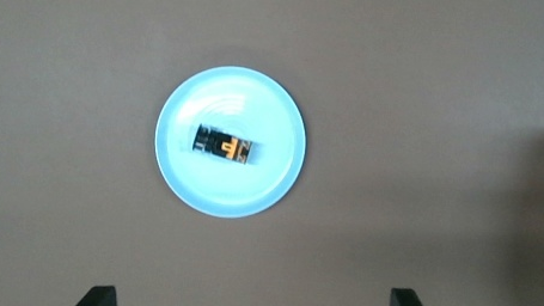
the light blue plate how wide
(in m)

0.187

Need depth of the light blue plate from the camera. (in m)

0.584

